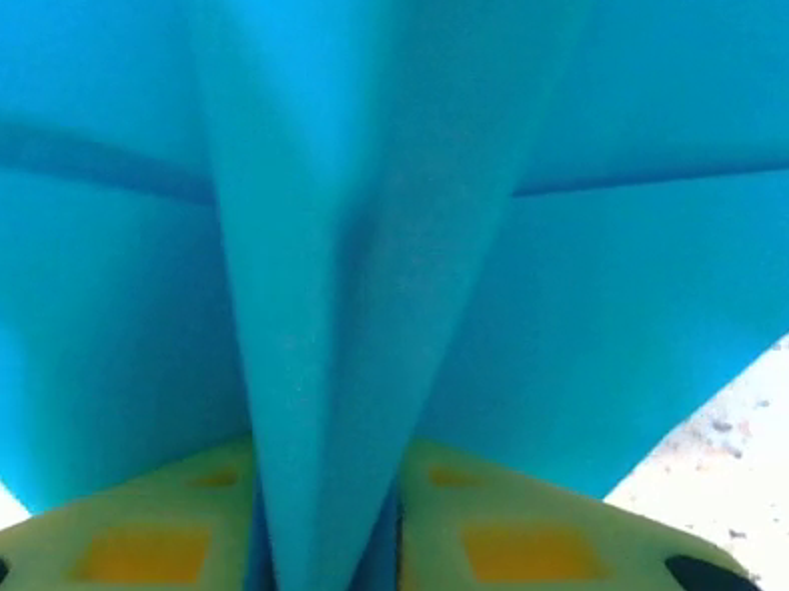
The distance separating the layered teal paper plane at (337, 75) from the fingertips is 0.051 m.
